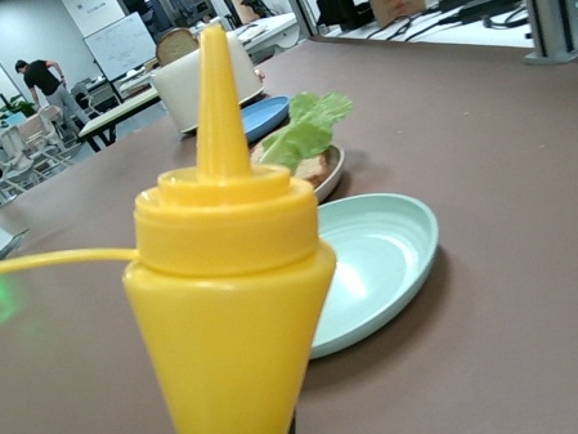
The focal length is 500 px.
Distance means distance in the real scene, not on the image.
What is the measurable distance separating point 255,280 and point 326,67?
1.159 meters

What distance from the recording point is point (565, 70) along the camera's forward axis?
1.881 ft

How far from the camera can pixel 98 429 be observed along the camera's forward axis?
38.1cm

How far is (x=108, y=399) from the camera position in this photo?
41.0 centimetres

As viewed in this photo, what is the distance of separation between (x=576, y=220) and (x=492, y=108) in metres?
0.258

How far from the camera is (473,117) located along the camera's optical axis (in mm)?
573

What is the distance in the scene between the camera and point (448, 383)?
27.6 centimetres

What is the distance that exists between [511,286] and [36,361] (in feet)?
1.593

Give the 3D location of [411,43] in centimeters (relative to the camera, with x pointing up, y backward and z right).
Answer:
(34.7, -101.6, 24.5)

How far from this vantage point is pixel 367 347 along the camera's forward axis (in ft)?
1.084

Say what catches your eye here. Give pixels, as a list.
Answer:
- whiteboard [124, 45]

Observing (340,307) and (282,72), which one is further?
(282,72)

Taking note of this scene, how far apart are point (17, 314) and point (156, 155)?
1.887 ft

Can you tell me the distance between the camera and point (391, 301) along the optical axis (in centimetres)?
31.6

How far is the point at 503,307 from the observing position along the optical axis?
0.307 meters

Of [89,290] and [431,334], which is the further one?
[89,290]

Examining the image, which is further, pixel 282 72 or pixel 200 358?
pixel 282 72

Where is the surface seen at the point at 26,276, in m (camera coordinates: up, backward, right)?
(-0.099, -0.824, -0.437)
